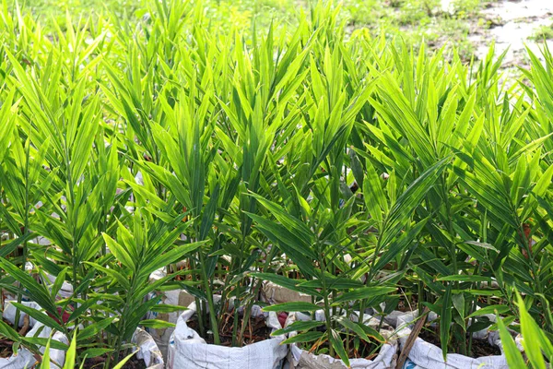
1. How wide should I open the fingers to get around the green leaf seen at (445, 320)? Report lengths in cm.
3.1 centimeters.
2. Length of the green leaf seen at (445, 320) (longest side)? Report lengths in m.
0.207 meters.
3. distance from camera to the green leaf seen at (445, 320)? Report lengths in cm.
308.3 centimeters.
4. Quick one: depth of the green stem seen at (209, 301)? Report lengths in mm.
3223 millimeters.
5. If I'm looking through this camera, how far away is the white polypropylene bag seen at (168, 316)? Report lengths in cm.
374.2 centimeters.
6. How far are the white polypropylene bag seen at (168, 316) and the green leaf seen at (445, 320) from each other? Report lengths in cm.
107.3 centimeters.
